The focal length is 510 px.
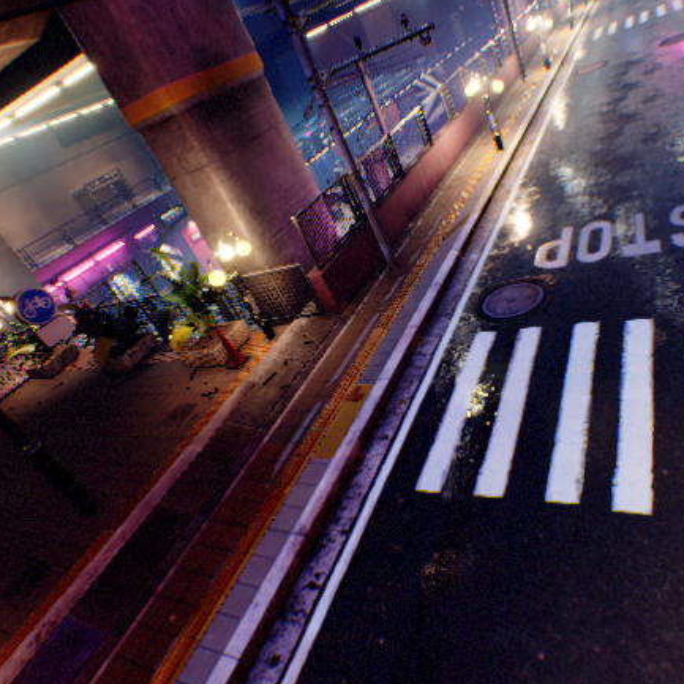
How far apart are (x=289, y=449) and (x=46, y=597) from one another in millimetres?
3550

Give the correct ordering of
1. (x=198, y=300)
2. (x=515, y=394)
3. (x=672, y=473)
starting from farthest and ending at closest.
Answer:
(x=198, y=300) > (x=515, y=394) > (x=672, y=473)

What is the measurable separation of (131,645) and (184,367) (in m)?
6.19

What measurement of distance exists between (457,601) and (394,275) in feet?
23.4

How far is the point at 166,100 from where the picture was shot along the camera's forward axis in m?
9.46

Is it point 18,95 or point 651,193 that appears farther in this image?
point 18,95

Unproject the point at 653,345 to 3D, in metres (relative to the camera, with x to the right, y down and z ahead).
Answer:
(4.07, 0.03, 6.32)

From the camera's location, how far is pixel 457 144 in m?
16.4

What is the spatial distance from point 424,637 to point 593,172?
1090 centimetres

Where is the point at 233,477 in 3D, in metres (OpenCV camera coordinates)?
(-1.56, 1.97, 7.61)

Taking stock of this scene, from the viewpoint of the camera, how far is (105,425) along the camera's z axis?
34.8 feet

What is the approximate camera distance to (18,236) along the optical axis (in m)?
46.9

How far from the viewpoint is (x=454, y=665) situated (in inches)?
174

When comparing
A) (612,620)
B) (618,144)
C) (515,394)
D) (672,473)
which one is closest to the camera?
(612,620)

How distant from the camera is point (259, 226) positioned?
11.0 metres

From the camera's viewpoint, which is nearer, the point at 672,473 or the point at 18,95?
the point at 672,473

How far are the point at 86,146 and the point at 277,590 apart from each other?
5746 cm

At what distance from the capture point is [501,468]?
5851 millimetres

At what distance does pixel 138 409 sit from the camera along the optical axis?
1053 cm

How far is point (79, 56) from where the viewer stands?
10.8 metres

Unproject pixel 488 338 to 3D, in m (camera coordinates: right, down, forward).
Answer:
(2.39, -0.06, 7.99)

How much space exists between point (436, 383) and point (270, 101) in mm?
7940

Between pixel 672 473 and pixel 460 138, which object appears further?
pixel 460 138
